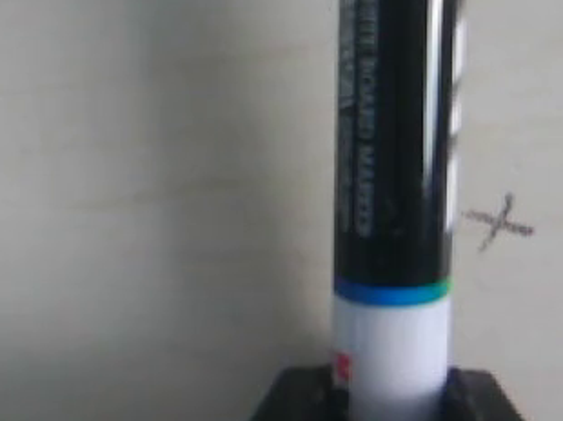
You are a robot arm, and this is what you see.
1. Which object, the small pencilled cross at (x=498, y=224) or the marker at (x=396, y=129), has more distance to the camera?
I'd go with the small pencilled cross.
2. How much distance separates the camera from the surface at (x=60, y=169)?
I'd say 5.0 inches.
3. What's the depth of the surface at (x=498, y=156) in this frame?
About 4.8 inches.
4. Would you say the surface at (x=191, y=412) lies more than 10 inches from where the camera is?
no
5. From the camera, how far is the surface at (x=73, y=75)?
Its depth is about 5.0 inches.
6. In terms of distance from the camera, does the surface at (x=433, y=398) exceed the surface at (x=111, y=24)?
no
